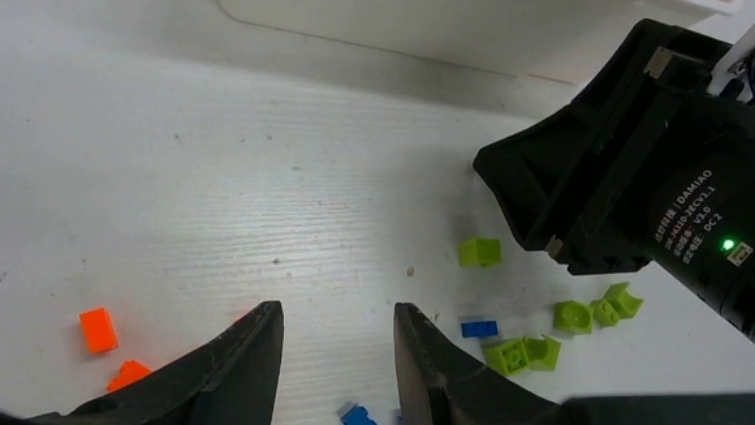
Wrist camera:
**Question:** Is 'go right' good advice for getting the gripper to the blue brick at pixel (x=470, y=329), judging by the camera view? Format: JSON
**Answer:** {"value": "yes"}

**Question:** If the photo is cropped starting at the lower edge, would the blue lego at pixel (x=357, y=420) be removed before the blue brick at pixel (x=470, y=329)? Format: JSON
**Answer:** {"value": "yes"}

